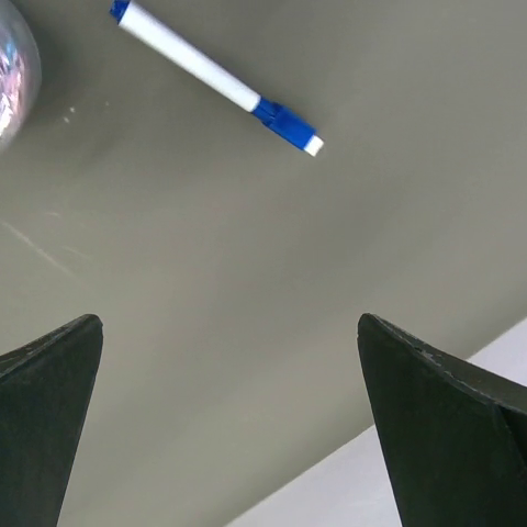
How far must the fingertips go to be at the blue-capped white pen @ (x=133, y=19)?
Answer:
roughly 12.7cm
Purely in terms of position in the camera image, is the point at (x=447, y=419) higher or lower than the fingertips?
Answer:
lower
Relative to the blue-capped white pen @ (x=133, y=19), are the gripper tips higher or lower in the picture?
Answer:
lower
